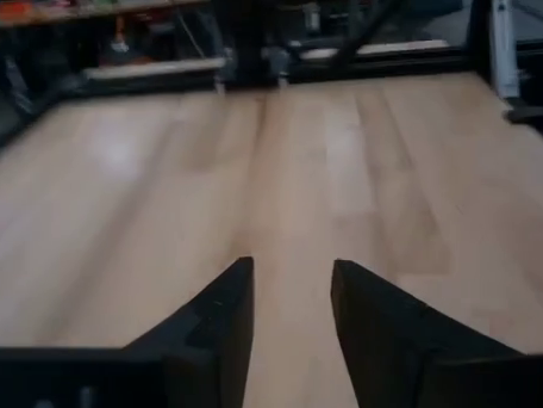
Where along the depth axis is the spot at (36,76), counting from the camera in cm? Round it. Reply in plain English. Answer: Estimated at 254 centimetres.
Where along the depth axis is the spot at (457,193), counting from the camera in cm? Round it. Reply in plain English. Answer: Estimated at 37 centimetres.
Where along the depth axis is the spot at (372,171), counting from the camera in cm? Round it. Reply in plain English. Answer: Estimated at 41 centimetres.
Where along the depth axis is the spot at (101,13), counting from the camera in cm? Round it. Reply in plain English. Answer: Estimated at 243 centimetres.
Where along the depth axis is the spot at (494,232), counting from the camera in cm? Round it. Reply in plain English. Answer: Estimated at 32 centimetres.
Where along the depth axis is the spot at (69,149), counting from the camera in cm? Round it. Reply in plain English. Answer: Estimated at 53 centimetres.
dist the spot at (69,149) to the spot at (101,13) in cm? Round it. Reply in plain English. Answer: Just about 235 centimetres.
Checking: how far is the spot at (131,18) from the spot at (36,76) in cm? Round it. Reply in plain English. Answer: They're about 75 centimetres apart.
